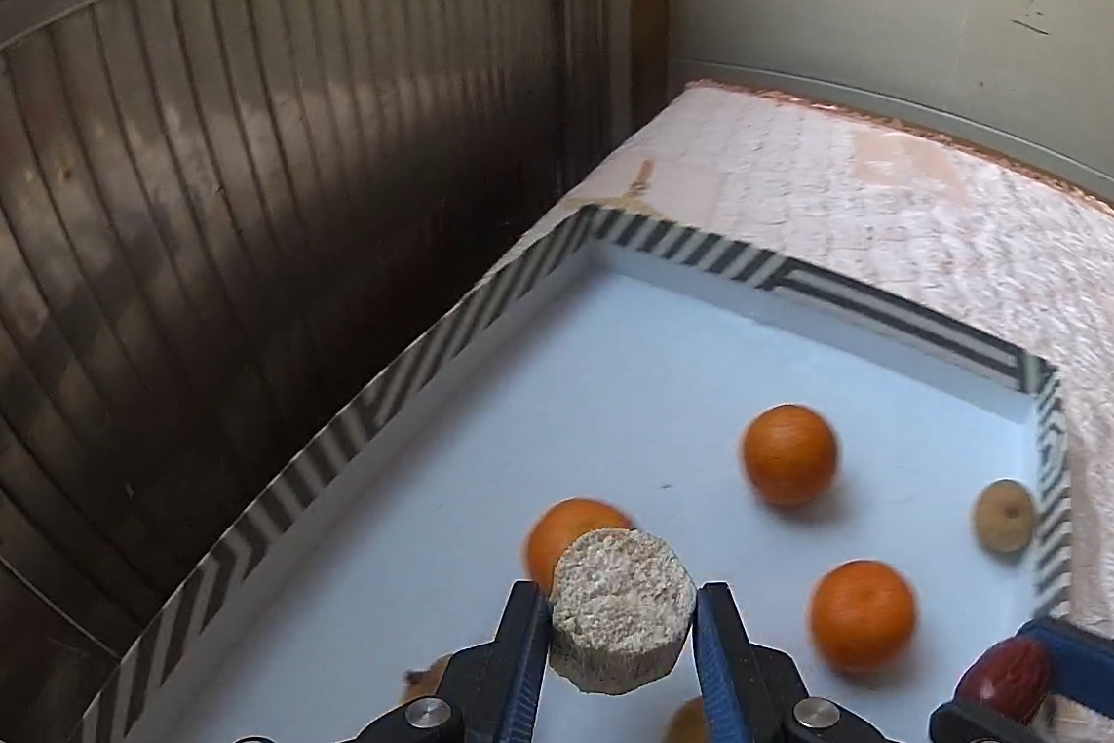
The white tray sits 25.3cm from the camera.
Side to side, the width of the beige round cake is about 2.7cm.
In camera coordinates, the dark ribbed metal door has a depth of 21.3cm.
